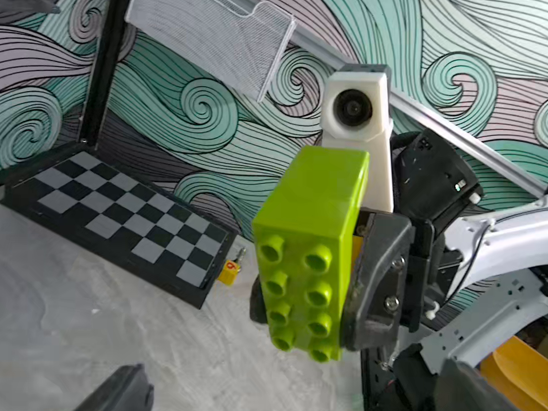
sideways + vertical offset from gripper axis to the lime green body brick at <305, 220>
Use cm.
Go 0.5cm right and 2.3cm up.
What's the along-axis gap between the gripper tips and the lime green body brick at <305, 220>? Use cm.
I'd say 4.1cm.
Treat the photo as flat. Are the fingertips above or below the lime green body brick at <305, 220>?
In the photo, the fingertips are below the lime green body brick at <305, 220>.
